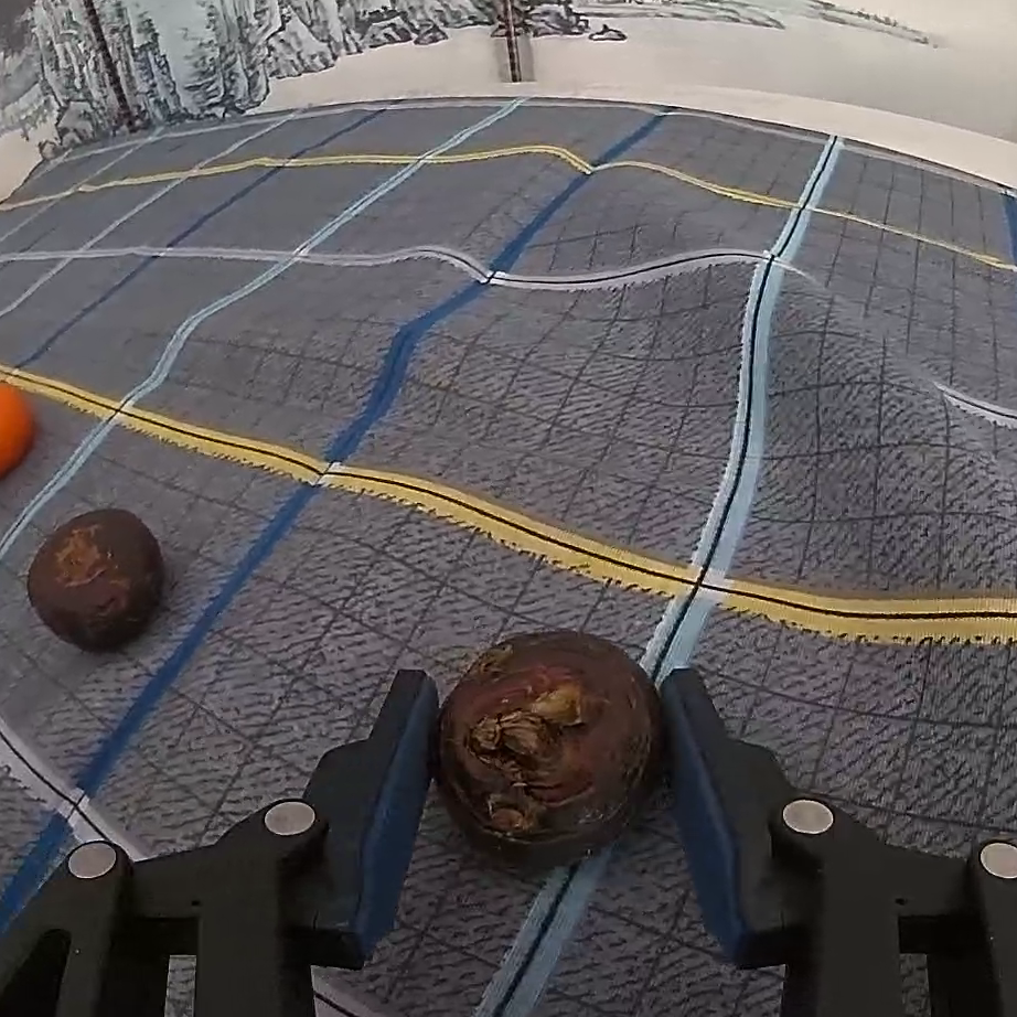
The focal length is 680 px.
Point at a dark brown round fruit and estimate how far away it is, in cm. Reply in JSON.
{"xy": [549, 737], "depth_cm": 10.0}
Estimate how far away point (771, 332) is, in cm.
17.6
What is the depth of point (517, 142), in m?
0.337
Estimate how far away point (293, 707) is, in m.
0.134
